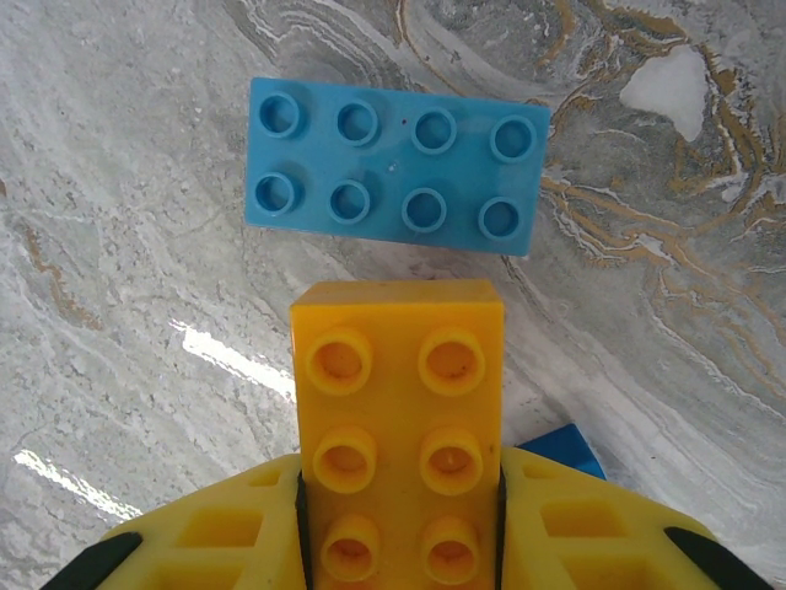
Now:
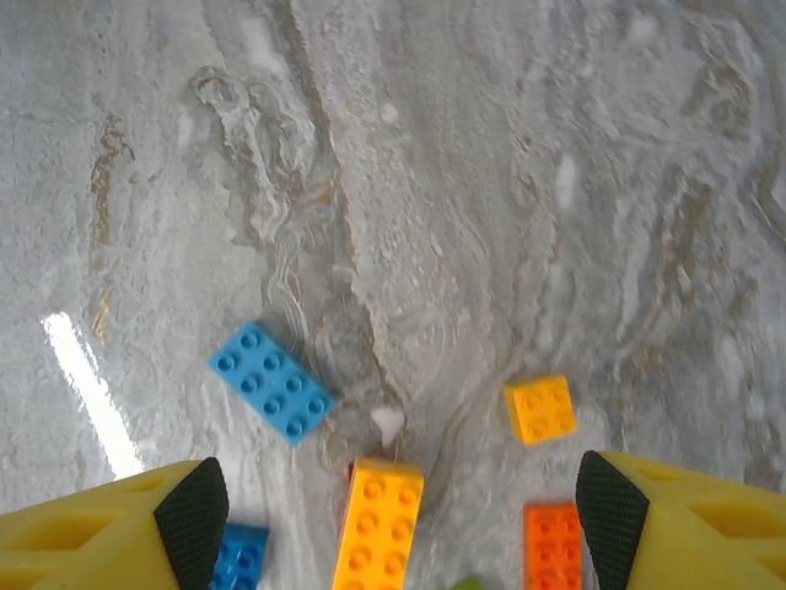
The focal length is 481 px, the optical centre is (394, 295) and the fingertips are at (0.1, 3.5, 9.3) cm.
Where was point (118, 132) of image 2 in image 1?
out of view
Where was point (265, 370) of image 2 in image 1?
[362, 156]
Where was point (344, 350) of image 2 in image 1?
[481, 17]
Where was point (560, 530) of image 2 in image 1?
out of view
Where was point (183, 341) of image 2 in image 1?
[199, 230]
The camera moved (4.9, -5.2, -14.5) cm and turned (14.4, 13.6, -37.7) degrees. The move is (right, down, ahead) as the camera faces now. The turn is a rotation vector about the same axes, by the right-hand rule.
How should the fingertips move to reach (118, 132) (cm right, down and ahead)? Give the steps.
In image 1: out of view, so can't triangulate
Depth by eye ≈ 26.3 cm
Right of the camera ≈ -15.3 cm
Down from the camera ≈ -9.0 cm
From the fingertips = (right, down, depth) − fingertips = (-15.3, -9.0, 26.3) − (0.1, 3.5, 9.3) = (-15.4, -12.5, 17.0) cm
Between the fingers? no
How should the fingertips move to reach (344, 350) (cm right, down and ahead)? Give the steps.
In image 1: (481, 17)
Lens distortion: small
Corrected for the turn = (481, 17) rotated by (-14.4, -13.6, 37.7) degrees = (467, 222)
Parallax in y = 222 − 350 = -128 px
Pixels from centre = 222 − 295 = -73 px
Depth = (focal length × move down − pixels from centre × move ahead) / parallax = (481 × (-5.2) − (-73) × (-14.5)) / (-128) = (-2501.2 − 1058.5) / (-128) = -3559.7 / (-128) = 27.8 cm
Right of the camera = (x − centre x) × depth / focal length = (344 − 394) × 27.8 / 481 = -2.9 cm
Down from the camera = (y − centre y) × depth / focal length = (350 − 295) × 27.8 / 481 = 3.2 cm
From the fingertips = (right, down, depth) − fingertips = (-2.9, 3.2, 27.8) − (0.1, 3.5, 9.3) = (-3.0, -0.3, 18.5) cm
Between the fingers? no
